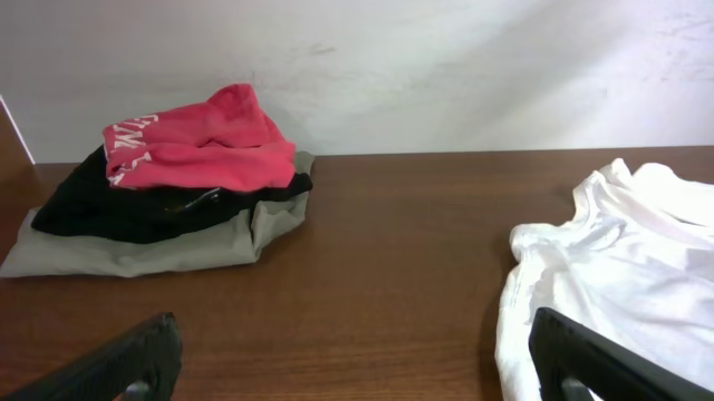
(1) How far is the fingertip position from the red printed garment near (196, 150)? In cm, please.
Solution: Around 37.5 centimetres
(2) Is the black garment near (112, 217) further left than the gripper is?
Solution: Yes
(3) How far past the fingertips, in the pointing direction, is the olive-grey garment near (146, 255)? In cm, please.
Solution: Around 23.6 centimetres
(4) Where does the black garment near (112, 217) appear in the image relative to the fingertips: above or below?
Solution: Above
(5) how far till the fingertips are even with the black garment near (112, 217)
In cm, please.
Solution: Around 26.8 centimetres
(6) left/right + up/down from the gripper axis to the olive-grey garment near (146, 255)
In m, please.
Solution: Left 0.217 metres / down 0.141 metres
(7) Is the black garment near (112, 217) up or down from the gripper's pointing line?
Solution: Down
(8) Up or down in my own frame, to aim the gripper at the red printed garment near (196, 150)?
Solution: Down
